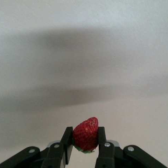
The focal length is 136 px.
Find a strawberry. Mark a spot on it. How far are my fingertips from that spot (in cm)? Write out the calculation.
Where the fingertips would meet: at (85, 133), depth ≈ 16.4 cm
Strawberry: at (85, 136), depth ≈ 13.9 cm
Forward = object depth − fingertip depth = 13.9 − 16.4 = -2.5 cm
Right of the fingertips ≈ 0.2 cm
Down from the fingertips ≈ -0.6 cm
Distance = √(forward² + right² + down²) = √((-2.5)² + 0.2² + (-0.6)²) = 2.6 cm
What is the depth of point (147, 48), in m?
0.236
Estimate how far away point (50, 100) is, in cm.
27.6
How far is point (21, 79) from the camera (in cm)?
25.6
